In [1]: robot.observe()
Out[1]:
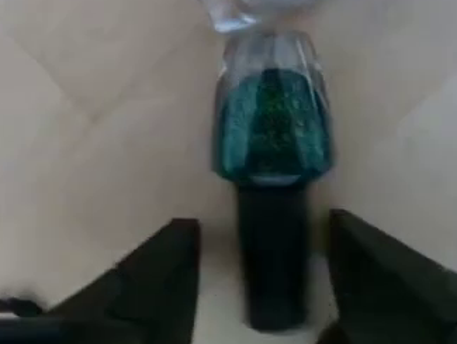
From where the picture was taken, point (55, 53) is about 9.7 cm away.
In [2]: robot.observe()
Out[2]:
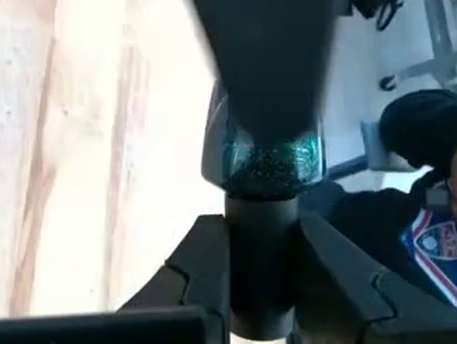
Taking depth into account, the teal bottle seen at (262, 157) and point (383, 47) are 357.9 cm apart.
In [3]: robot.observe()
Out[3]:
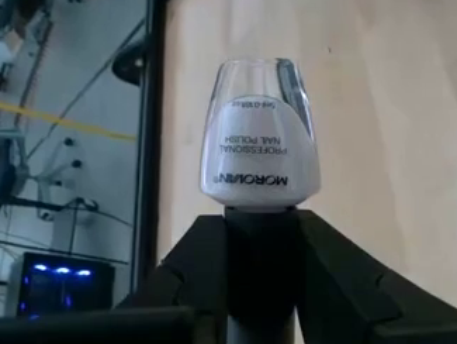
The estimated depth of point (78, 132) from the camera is 353.1 cm.
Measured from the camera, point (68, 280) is 235.7 cm away.
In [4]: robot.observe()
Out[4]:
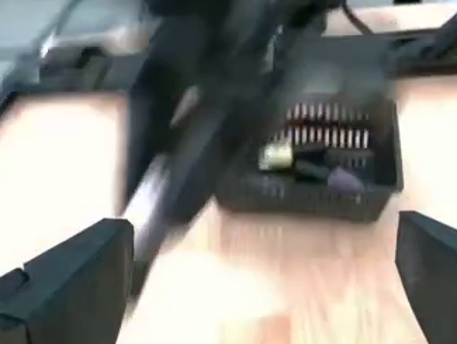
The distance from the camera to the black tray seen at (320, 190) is 33.8 cm.
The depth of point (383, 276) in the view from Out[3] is 7.4 cm.
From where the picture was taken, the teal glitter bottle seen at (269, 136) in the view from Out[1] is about 8.8 cm away.
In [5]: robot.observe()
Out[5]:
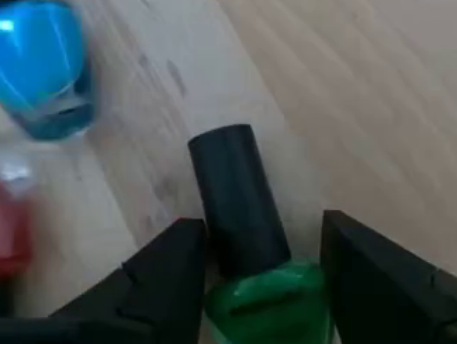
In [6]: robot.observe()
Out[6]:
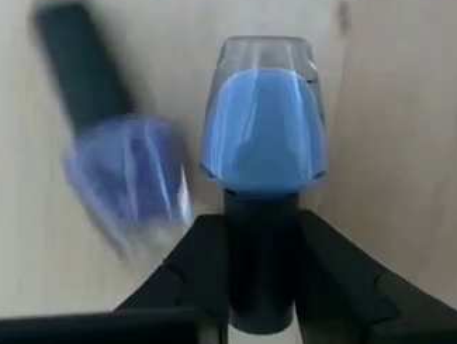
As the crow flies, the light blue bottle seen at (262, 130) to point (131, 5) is 4.9 cm.
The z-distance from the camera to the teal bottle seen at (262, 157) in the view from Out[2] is 8.7 cm.
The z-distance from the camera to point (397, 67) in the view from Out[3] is 26.2 cm.
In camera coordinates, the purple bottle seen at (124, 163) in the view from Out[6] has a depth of 10.2 cm.
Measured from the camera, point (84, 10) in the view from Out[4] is 282.0 cm away.
